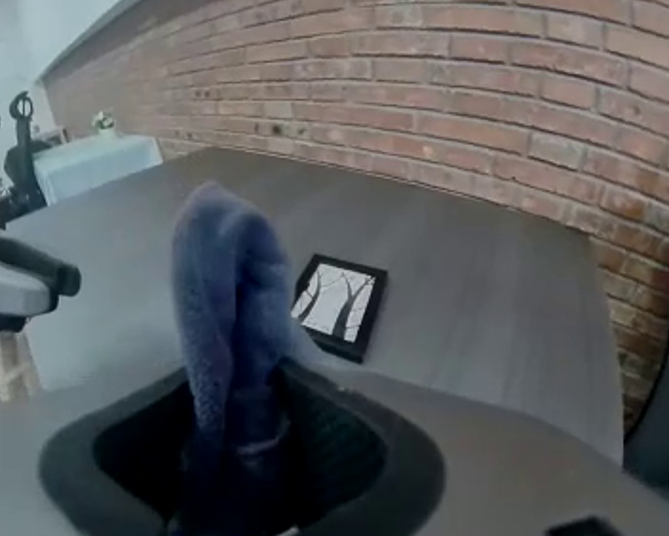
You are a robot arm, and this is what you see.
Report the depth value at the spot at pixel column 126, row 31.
34.2 inches

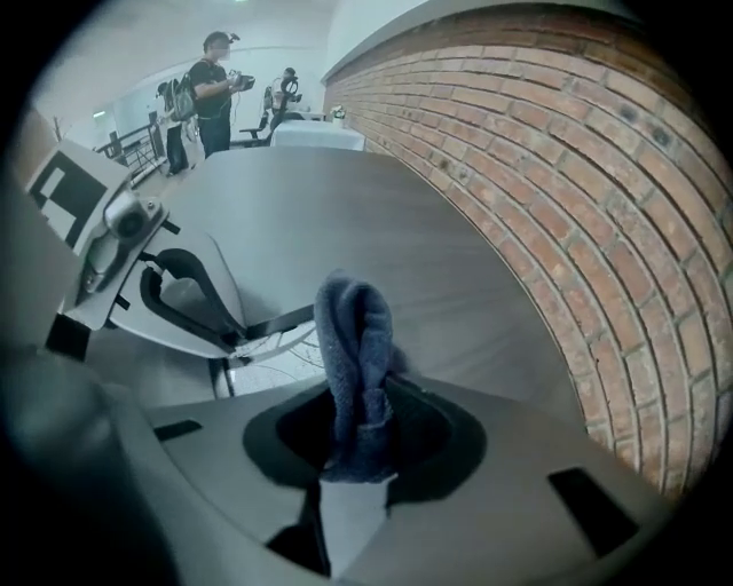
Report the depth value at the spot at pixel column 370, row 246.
10.7 inches

